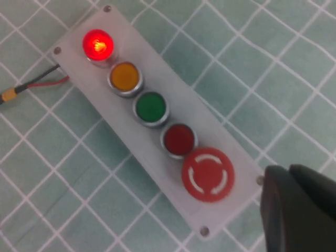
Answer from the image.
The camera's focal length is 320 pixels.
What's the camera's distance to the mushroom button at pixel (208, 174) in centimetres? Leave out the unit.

23.5

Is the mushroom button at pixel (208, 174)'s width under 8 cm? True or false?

True

